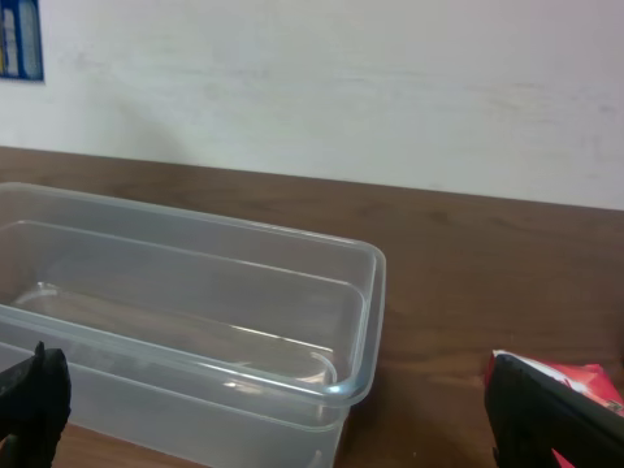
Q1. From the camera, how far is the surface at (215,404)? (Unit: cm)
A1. Approximately 20 centimetres.

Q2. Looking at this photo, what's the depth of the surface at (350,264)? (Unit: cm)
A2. Approximately 29 centimetres.

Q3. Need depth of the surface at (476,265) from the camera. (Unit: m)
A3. 0.46 metres from the camera.

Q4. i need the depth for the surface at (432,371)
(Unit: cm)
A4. The surface at (432,371) sits about 33 centimetres away.

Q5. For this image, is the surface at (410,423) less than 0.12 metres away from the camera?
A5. Nope

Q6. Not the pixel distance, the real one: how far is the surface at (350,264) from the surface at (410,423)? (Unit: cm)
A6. About 11 centimetres.

